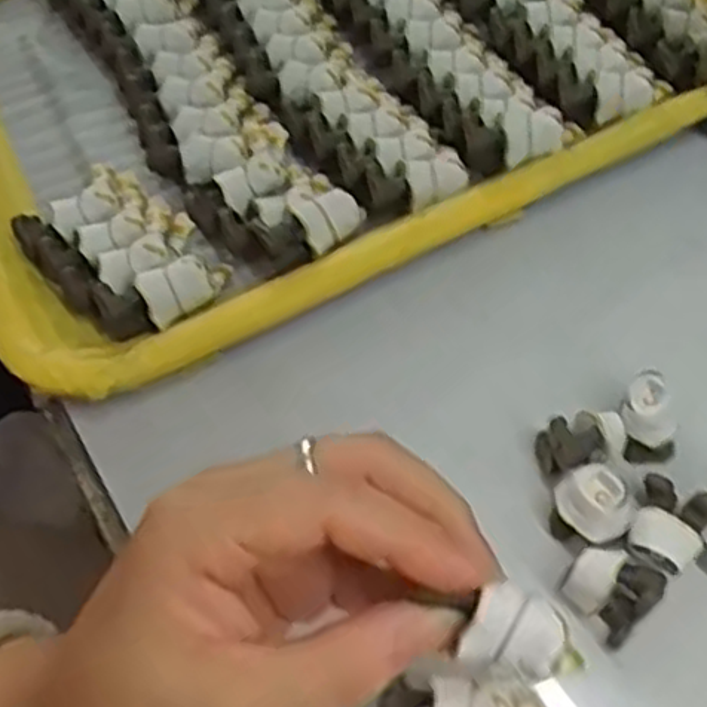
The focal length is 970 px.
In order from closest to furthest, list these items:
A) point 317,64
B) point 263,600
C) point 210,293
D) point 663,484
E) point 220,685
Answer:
point 220,685, point 263,600, point 663,484, point 210,293, point 317,64

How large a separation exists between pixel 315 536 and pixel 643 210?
0.221 metres

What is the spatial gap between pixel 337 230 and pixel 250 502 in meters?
0.161

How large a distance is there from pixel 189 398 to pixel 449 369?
0.097 metres

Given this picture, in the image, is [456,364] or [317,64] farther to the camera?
[317,64]

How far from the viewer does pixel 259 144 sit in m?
0.379

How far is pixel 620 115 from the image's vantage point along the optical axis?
38.2 centimetres

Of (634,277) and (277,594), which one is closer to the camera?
(277,594)

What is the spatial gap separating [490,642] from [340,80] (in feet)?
0.831

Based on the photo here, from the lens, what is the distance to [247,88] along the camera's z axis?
1.351 feet

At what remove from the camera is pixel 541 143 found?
369mm

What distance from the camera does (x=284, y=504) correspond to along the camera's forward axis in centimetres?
22.4

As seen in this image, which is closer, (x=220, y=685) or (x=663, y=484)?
(x=220, y=685)

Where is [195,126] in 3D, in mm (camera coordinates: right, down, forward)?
(-63, -91, 393)

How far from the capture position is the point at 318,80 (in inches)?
15.80

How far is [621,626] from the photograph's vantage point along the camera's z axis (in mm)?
288

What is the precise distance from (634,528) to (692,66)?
0.679 ft

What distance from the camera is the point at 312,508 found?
22.2 centimetres

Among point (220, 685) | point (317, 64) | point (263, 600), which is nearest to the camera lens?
point (220, 685)

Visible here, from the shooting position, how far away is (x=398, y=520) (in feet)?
0.753

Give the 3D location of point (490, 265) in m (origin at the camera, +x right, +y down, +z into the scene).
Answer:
(0.053, -0.034, 0.371)

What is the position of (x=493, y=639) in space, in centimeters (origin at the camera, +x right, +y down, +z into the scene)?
(3.4, 6.8, 23.0)

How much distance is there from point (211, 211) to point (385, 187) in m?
0.067
